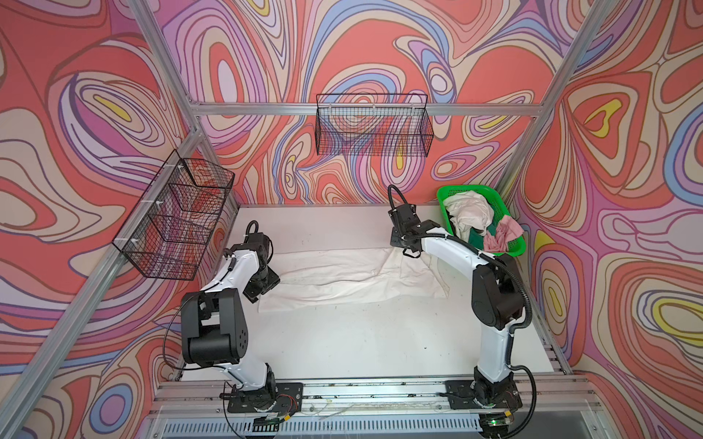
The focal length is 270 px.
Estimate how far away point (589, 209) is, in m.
0.761
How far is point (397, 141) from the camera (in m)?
1.058
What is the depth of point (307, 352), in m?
1.047
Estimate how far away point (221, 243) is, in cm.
115.0
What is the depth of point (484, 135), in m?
1.034
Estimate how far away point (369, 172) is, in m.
1.160
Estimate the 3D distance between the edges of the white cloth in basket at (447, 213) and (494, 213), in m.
0.179
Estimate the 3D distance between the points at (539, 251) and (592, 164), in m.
0.339
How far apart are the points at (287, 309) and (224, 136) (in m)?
0.683
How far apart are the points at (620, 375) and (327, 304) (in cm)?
81.1
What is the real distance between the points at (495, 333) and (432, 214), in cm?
71.6
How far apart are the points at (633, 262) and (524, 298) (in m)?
0.429
